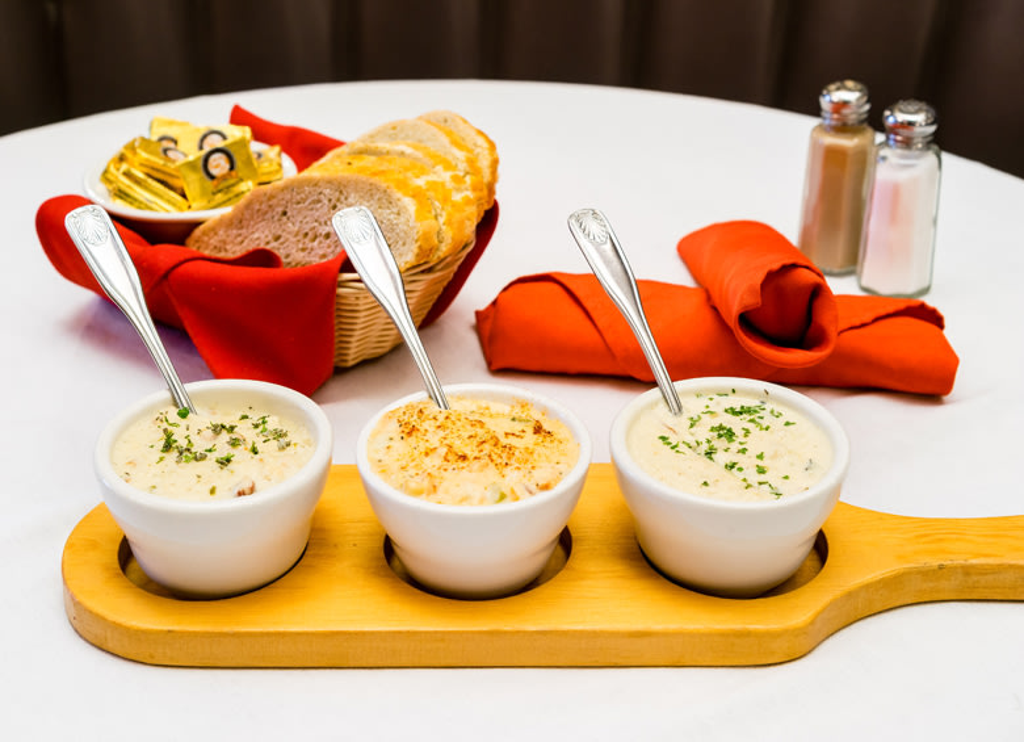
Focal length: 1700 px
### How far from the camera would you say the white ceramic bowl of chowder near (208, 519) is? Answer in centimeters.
60.6 centimeters

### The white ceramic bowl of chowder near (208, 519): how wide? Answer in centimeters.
8.6 centimeters

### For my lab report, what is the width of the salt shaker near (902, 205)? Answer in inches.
1.3 inches

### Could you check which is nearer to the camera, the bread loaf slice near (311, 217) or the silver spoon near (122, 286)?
the silver spoon

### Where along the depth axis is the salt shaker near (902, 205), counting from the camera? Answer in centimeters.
83.8 centimeters

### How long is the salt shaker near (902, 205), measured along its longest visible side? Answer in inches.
3.8 inches

